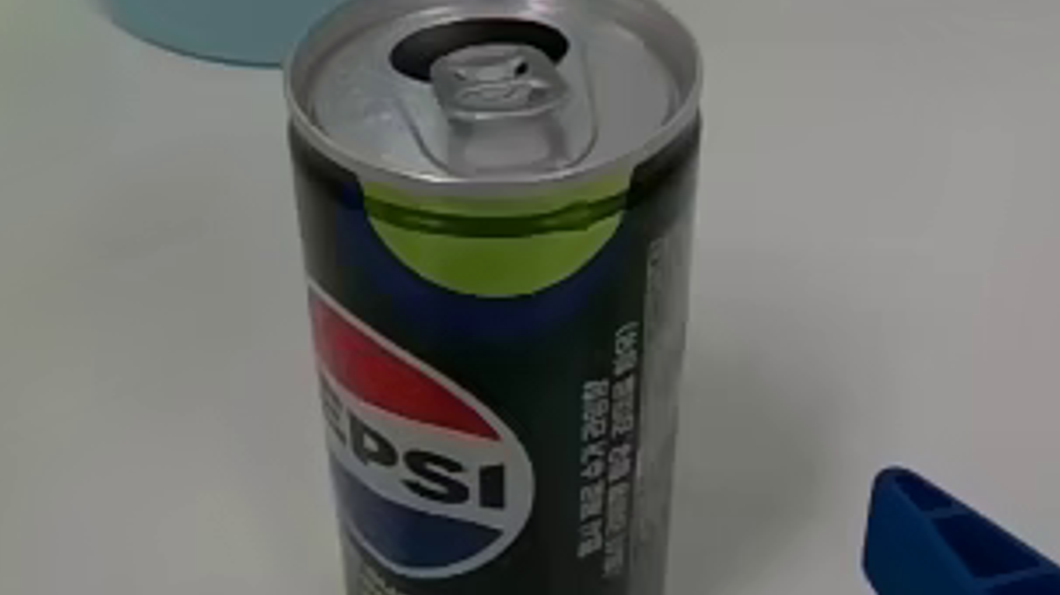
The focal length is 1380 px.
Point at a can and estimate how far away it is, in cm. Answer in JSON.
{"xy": [495, 222], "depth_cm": 15.6}
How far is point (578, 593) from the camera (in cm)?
19.4
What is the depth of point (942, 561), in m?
0.123
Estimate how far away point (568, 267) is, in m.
0.160
